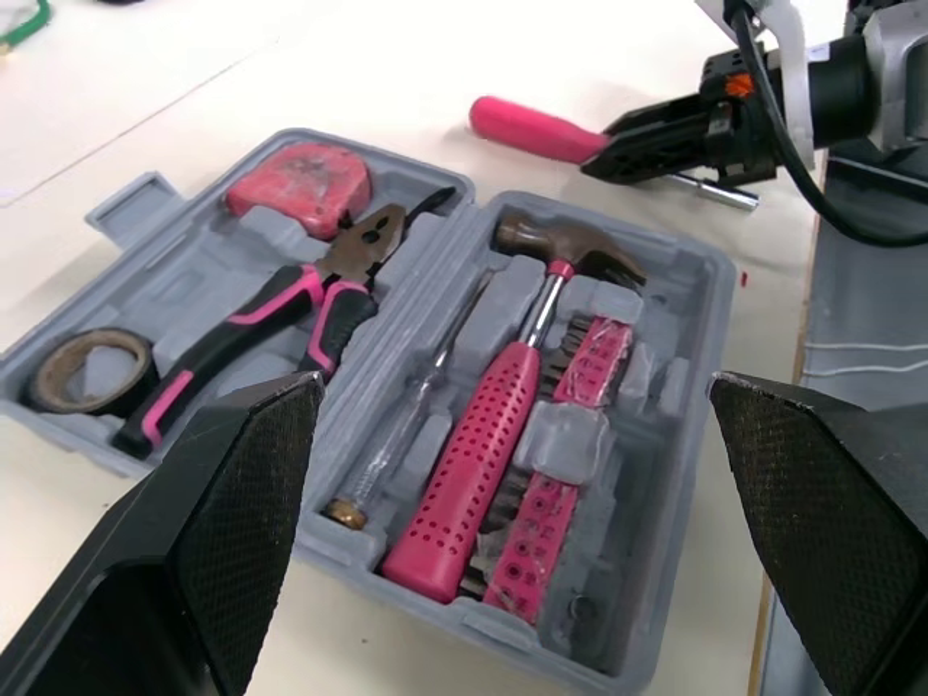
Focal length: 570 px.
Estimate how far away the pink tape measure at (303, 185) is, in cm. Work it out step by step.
Physical size ≈ 6.1 cm
Endpoints: (251, 171), (367, 203)
Apparent size = √((367 − 251)² + (203 − 171)²) = 120 px
Distance from the camera = focal length × physical size ÷ apparent size = 570 × 6.1 ÷ 120 = 29.0 cm
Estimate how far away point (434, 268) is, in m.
0.252
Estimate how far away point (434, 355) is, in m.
0.230
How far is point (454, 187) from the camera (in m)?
0.292
